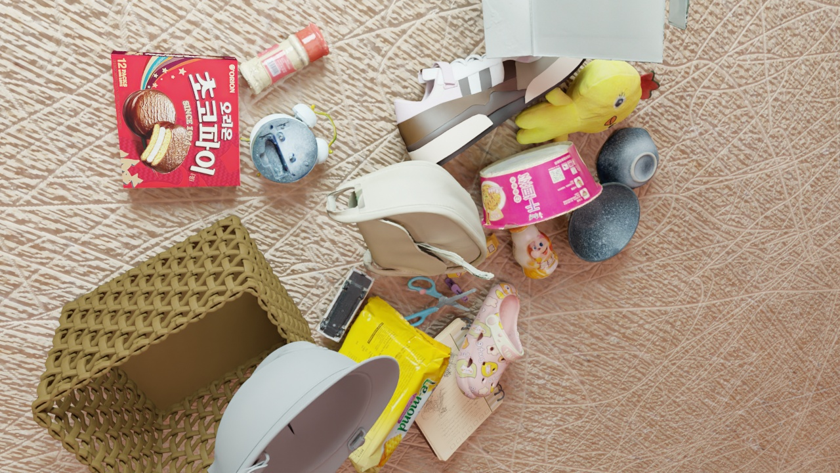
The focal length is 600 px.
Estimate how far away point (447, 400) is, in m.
0.999
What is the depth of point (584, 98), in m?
0.832
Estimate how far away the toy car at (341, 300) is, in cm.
89.6
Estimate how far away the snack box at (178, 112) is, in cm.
71.8
